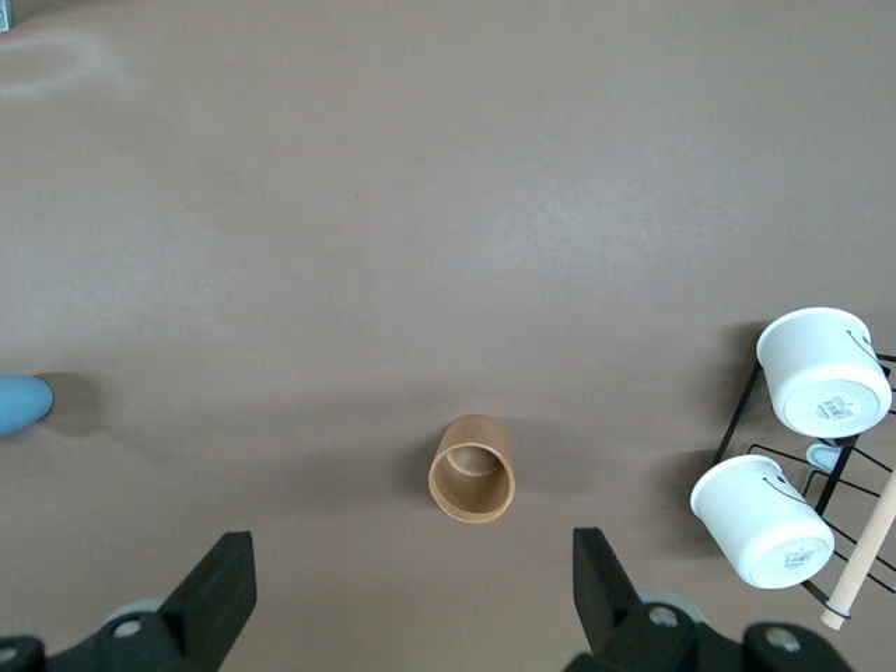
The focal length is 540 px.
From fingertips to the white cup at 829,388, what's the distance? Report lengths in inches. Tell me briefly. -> 17.4 inches.
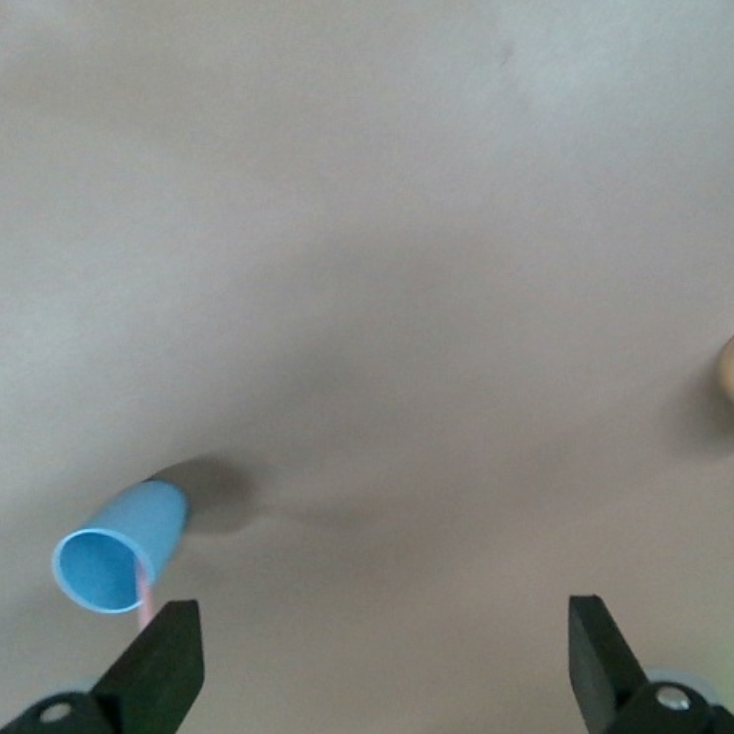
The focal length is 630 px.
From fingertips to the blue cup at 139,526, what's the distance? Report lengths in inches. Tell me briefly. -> 15.9 inches.
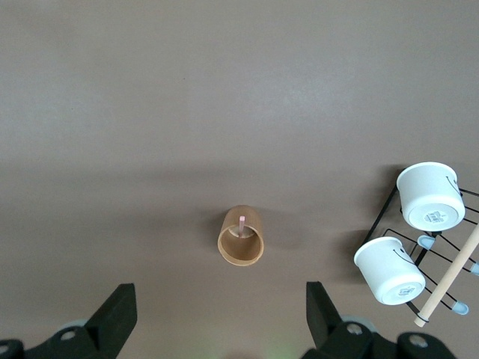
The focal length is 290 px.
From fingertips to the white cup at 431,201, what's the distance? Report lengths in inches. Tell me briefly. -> 16.9 inches.
